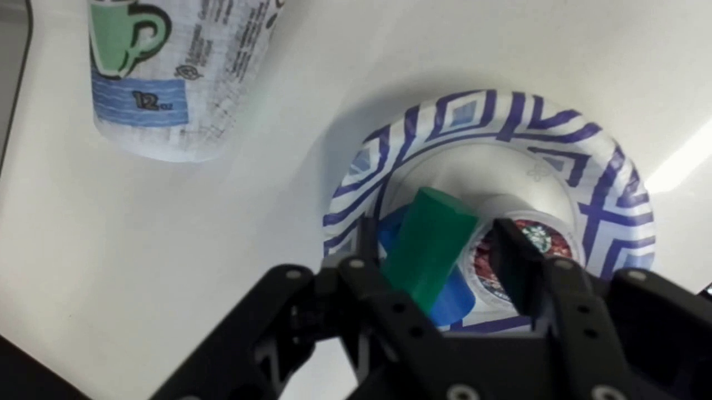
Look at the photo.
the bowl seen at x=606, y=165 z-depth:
178 mm
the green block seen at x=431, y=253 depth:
183 mm
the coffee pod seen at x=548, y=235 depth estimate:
179 mm
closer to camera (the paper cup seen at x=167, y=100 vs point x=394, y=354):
Point x=394, y=354
